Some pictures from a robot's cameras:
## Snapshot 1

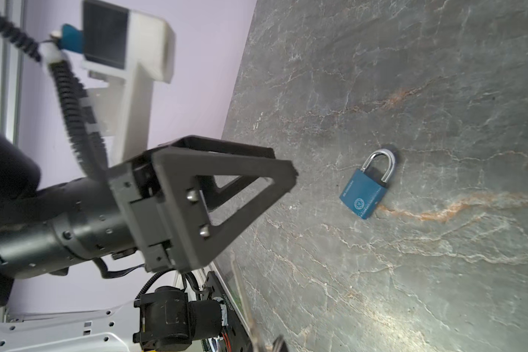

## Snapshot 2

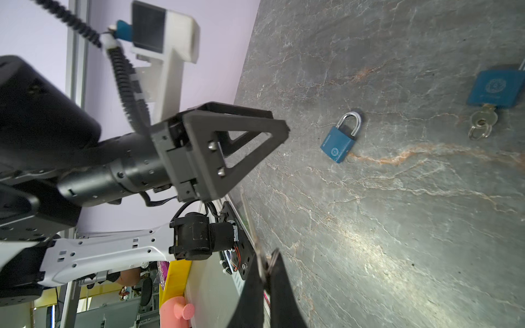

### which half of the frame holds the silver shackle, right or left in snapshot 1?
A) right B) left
A

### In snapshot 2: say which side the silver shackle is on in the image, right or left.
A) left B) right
B

